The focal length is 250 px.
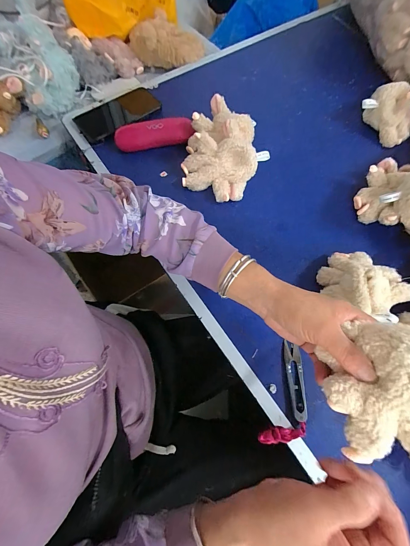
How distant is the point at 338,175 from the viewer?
1.611 ft

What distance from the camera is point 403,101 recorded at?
490 mm

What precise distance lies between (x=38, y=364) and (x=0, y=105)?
53.4 centimetres

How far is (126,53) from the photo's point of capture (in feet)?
1.859

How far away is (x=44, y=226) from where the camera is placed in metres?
0.240

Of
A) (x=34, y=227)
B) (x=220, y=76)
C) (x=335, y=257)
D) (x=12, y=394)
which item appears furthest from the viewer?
(x=220, y=76)

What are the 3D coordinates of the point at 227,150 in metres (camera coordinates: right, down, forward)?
(0.038, -0.206, 0.426)

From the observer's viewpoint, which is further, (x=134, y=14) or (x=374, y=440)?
(x=134, y=14)

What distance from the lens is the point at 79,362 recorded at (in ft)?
0.865

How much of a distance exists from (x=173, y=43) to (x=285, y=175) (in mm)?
400

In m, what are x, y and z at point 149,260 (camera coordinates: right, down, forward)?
(-0.199, -0.045, 0.915)

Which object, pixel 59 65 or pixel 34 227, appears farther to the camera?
pixel 59 65

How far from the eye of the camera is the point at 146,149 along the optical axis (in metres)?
0.480

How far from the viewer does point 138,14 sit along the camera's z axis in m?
0.531

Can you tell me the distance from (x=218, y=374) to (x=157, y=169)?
42.8 centimetres

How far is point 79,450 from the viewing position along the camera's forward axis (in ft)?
0.811

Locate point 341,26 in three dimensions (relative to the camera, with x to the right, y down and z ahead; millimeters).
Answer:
(332, -602, 617)

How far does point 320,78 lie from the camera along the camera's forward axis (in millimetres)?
574

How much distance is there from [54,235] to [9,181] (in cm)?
5.7

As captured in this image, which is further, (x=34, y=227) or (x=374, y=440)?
(x=34, y=227)

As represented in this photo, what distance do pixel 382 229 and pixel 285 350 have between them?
279 mm

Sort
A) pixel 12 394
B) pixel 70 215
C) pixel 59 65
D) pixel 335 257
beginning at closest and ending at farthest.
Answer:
pixel 12 394 < pixel 70 215 < pixel 335 257 < pixel 59 65

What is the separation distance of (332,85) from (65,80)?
575 mm
